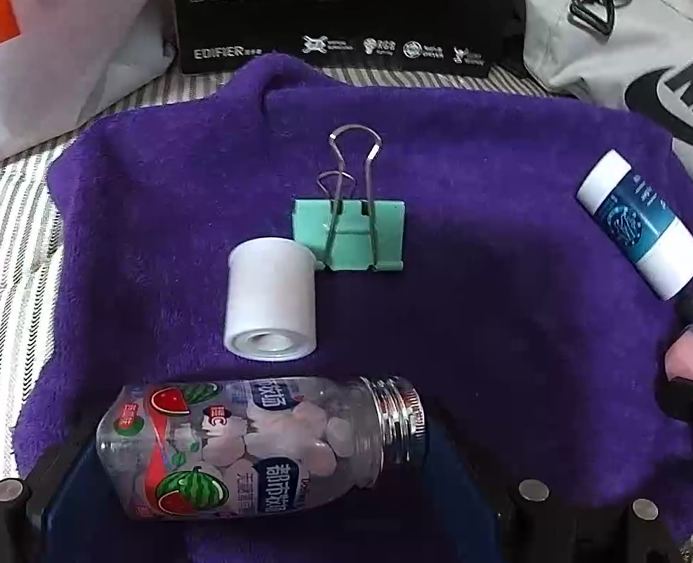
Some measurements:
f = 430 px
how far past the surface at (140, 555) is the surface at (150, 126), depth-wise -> 6.4 centimetres
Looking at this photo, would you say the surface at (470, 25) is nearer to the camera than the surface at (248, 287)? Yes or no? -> no
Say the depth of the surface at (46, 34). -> 12.7 centimetres
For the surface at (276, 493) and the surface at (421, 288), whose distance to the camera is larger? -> the surface at (421, 288)
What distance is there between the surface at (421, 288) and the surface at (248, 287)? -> 7.1 centimetres
